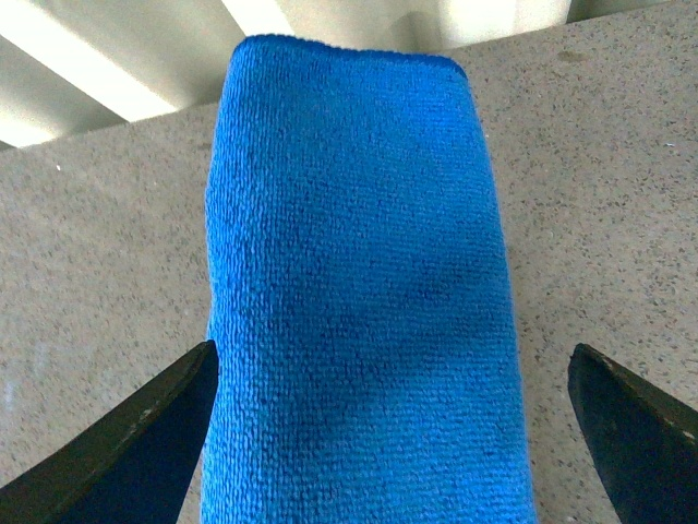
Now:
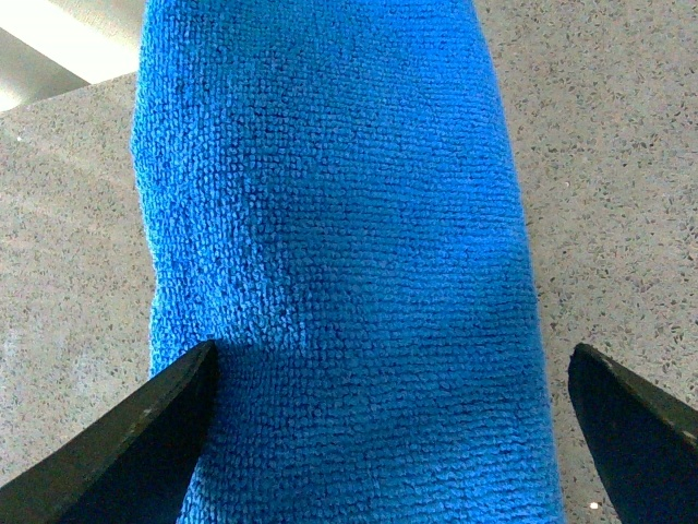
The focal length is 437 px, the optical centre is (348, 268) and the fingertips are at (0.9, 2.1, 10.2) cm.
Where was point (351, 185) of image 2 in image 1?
[375, 240]
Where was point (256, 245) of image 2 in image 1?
[306, 281]
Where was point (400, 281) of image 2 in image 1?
[409, 317]
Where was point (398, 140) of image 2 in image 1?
[411, 208]
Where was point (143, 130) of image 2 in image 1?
[217, 183]
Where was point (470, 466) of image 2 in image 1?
[460, 462]
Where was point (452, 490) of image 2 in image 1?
[445, 480]
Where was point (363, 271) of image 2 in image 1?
[379, 310]
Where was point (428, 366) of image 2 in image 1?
[430, 383]
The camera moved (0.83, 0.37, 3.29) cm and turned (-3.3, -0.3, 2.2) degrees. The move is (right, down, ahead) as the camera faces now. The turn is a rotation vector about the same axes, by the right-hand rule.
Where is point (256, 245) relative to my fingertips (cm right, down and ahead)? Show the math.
Match in image 1: (306, 281)
Lens distortion: small
Without the rotation = (306, 281) rotated by (3.3, 0.3, -2.2) degrees = (308, 257)
Shift in x = 308 − 256 = 52 px
Pixels from centre = 308 − 348 = -40 px
Depth = (focal length × move right − pixels from centre × move ahead) ÷ shift = (437 × 0.83 − (-40) × 3.29) ÷ 52 = (362.71 − (-131.6)) ÷ 52 = 494.31 ÷ 52 = 9.5 cm
Right of the camera = (x − centre x) × depth ÷ focal length = (256 − 348) × 9.5 ÷ 437 = -2.0 cm
Down from the camera = (y − centre y) × depth ÷ focal length = (245 − 268) × 9.5 ÷ 437 = -0.5 cm
From the fingertips = (right, down, depth) − fingertips = (-2.0, -0.5, 9.5) − (0.9, 2.1, 10.2) = (-2.9, -2.6, -0.7) cm
Between the fingers? no
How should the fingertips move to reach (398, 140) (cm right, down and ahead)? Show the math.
Match in image 1: (411, 208)
Lens distortion: small
Without the rotation = (411, 208) rotated by (3.3, 0.3, -2.2) degrees = (411, 180)
Shift in y = 180 − 140 = 40 px
Pixels from centre = 180 − 268 = -88 px
Depth = (focal length × move down − pixels from centre × move ahead) ÷ shift = (437 × 0.37 − (-88) × 3.29) ÷ 40 = (161.69 − (-289.52)) ÷ 40 = 451.21 ÷ 40 = 11.3 cm
Right of the camera = (x − centre x) × depth ÷ focal length = (398 − 348) × 11.3 ÷ 437 = 1.3 cm
Down from the camera = (y − centre y) × depth ÷ focal length = (140 − 268) × 11.3 ÷ 437 = -3.3 cm
From the fingertips = (right, down, depth) − fingertips = (1.3, -3.3, 11.3) − (0.9, 2.1, 10.2) = (0.4, -5.4, 1.1) cm
Between the fingers? no
